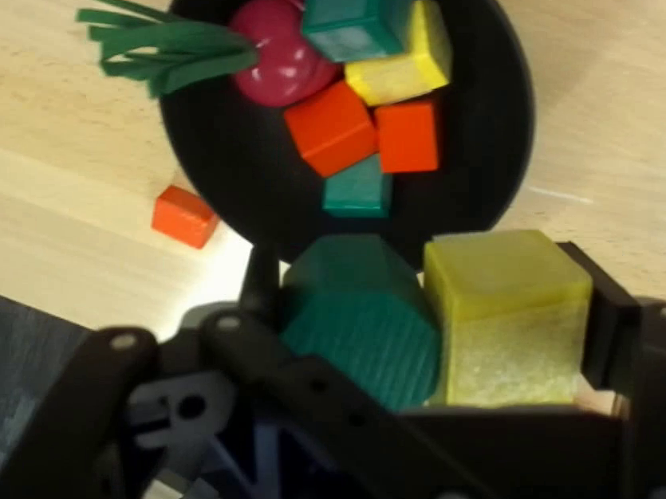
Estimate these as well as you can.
Tell me how far into the scene the green block near 360,322 sits, measured from the camera. I need it in cm. Return JSON.
=> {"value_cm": 13.0}
Now find how far the dark-red beetroot near 275,51 is from the yellow block near 512,316. I need it in cm. Return JSON.
=> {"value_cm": 17.6}
Farther one, the dark-red beetroot near 275,51 or the yellow block near 512,316? Return JSON.
=> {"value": "dark-red beetroot"}
Distance of the point at 135,157 from the lens in cm? Return JSON.
=> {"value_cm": 38.3}
